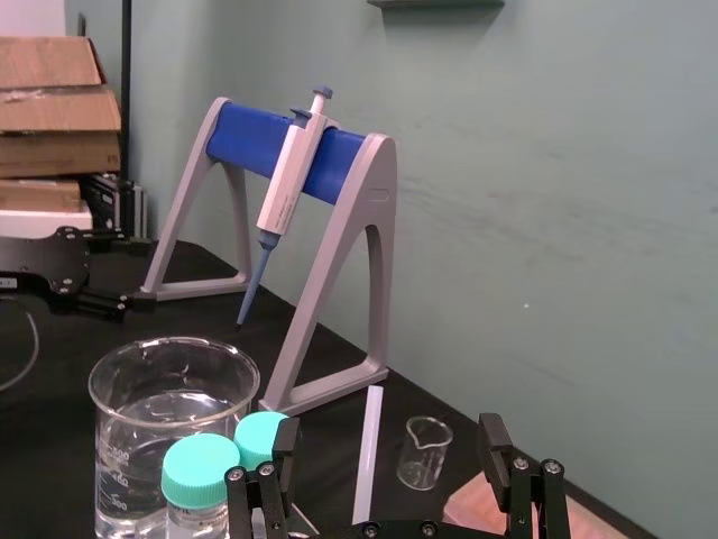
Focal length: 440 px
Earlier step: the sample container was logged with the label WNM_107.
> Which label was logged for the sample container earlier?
The sample container was logged with the label WNM_107.
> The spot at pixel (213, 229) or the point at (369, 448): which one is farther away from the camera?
The spot at pixel (213, 229).
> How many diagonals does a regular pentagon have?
A regular pentagon has five diagonals.
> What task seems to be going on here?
It looks like a robot gripper is handling or getting ready to handle lab equipment, though the exact step isn't clear.
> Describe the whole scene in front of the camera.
A black bench against a pale green wall holds a pipette hanging on a grey and blue stand, a large glass beaker of clear liquid, a small empty beaker and containers with turquoise caps. Black gripper fingers reach in from the bottom edge, and another black robotic-looking device is on the left. Cardboard boxes are stacked in the background.
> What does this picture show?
It shows a robot gripper's view of a lab bench with a pipette on a stand, glass beakers and turquoise-capped containers.
